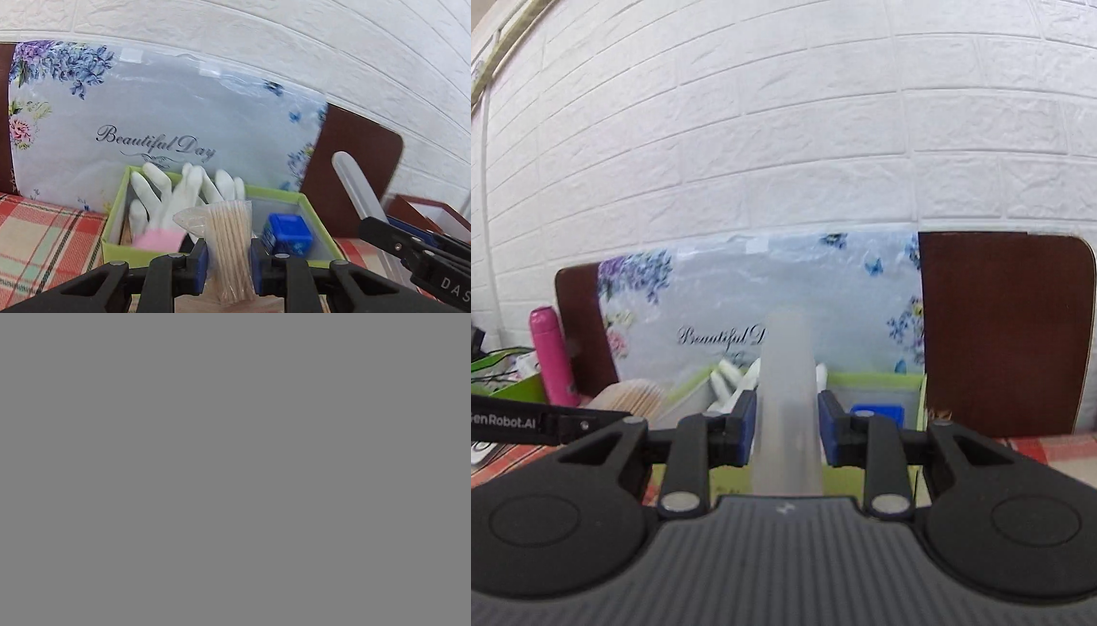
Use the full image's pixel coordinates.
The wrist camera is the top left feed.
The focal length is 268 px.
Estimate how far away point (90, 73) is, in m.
0.299
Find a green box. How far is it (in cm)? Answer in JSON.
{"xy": [118, 204], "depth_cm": 29.4}
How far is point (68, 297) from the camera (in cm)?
6.3
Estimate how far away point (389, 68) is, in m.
0.387
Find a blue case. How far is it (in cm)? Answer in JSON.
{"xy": [289, 233], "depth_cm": 33.9}
